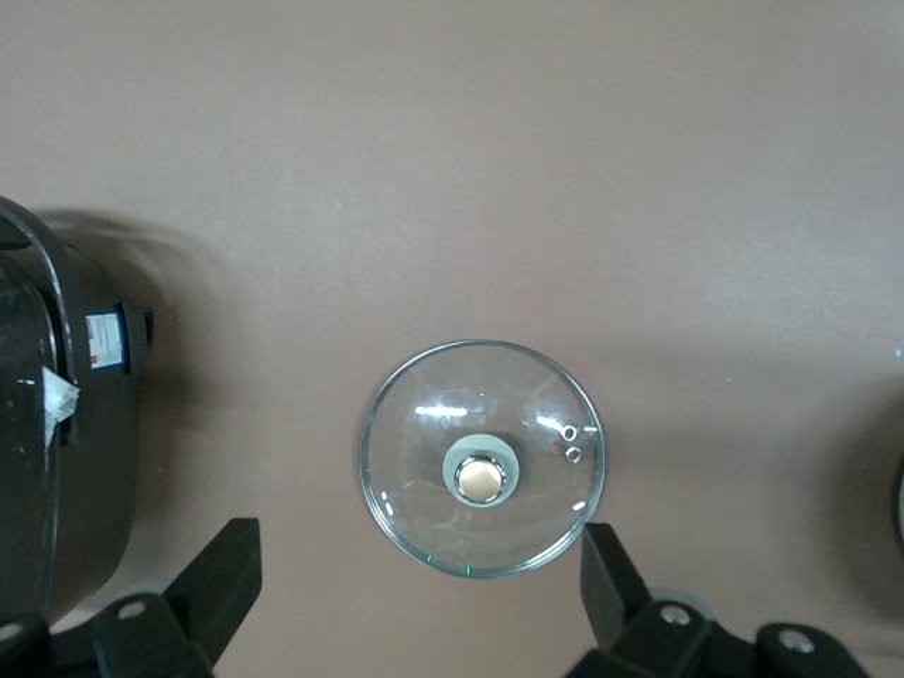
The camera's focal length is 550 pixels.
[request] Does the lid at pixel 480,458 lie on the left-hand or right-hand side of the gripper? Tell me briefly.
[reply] The answer is right.
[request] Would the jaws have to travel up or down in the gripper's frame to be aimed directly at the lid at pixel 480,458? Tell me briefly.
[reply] It's down in the gripper's frame.
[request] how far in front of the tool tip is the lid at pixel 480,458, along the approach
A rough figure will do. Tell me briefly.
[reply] 319 millimeters more.
